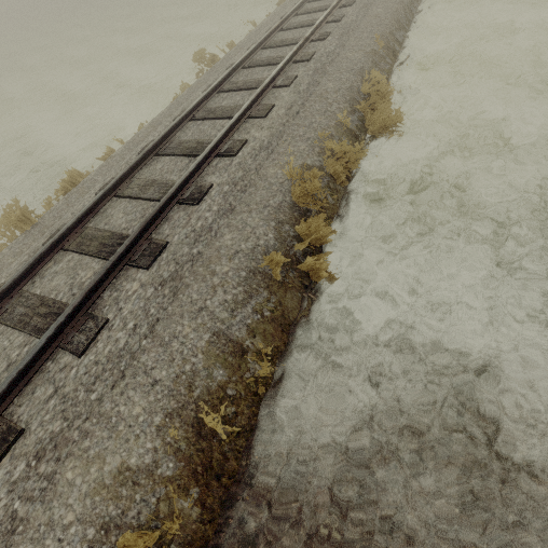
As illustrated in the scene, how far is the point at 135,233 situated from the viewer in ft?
16.6

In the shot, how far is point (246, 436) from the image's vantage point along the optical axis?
12.5 feet

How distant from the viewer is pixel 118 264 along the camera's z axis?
4881 millimetres

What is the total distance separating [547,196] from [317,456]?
5118mm

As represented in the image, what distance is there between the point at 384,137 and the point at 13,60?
32655mm

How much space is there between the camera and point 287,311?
15.2 feet

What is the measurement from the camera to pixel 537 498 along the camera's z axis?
10.4ft

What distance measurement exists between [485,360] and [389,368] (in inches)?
39.8

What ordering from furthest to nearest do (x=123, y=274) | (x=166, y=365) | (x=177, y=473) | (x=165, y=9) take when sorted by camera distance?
(x=165, y=9)
(x=123, y=274)
(x=166, y=365)
(x=177, y=473)

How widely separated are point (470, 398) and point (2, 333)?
5.88 meters

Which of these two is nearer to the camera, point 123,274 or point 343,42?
point 123,274

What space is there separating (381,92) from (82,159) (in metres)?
8.78

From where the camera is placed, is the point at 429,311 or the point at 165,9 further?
the point at 165,9

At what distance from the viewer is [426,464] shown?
3.46 m

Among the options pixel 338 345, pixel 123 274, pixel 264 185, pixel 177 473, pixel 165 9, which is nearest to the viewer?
pixel 177 473

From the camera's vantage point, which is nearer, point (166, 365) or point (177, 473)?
point (177, 473)

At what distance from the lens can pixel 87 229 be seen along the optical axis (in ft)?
18.9

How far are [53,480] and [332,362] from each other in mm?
3161

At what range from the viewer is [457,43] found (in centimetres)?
1011

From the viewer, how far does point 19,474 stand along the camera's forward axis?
3.37m

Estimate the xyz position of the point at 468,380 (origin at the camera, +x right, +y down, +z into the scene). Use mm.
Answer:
(2074, 1124, 3893)

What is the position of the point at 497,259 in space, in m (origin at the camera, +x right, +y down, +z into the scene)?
(3.02, -0.22, 4.85)
